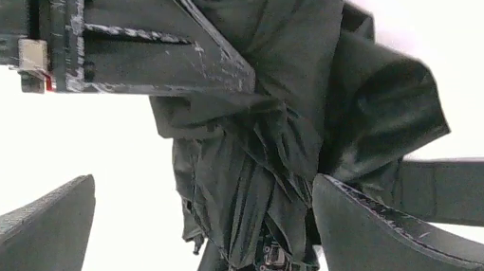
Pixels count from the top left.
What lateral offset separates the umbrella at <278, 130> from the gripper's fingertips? 31 mm to the right
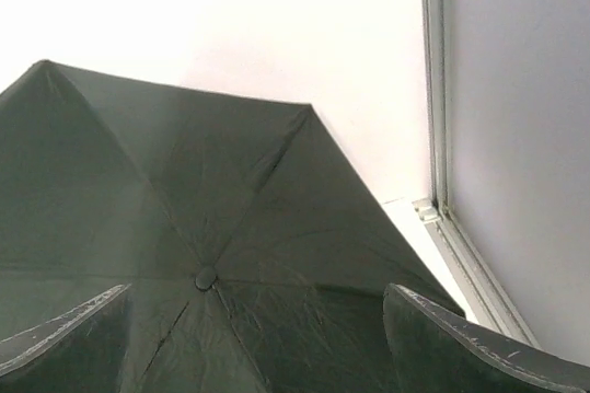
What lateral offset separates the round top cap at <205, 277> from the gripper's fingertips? 46 mm to the left
